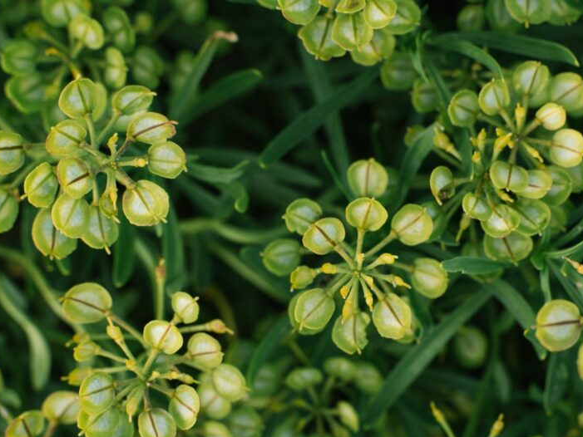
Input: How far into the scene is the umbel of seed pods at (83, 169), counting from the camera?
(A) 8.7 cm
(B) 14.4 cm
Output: B
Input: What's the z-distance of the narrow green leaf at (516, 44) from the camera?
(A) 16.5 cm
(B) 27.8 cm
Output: A
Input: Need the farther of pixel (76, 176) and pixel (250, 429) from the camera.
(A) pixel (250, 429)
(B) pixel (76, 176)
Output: A
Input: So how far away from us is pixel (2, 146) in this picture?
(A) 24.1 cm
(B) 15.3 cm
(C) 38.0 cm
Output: B
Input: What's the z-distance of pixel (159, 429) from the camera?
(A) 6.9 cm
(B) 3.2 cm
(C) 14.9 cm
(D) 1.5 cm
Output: C
